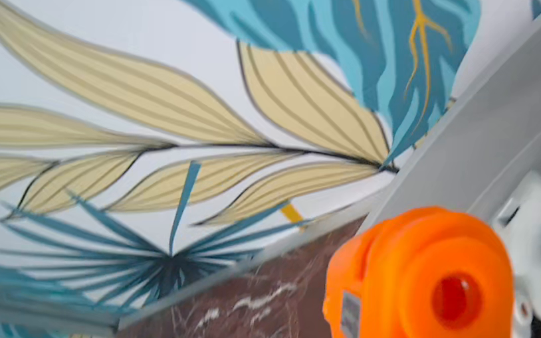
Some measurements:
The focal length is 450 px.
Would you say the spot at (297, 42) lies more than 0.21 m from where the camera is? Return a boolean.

true

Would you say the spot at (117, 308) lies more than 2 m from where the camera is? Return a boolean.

false

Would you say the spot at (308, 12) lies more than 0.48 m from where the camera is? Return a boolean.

false

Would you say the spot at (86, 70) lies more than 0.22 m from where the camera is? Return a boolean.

true

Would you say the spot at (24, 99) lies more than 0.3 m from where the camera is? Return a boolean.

true

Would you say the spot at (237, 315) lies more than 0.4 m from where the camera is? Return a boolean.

true

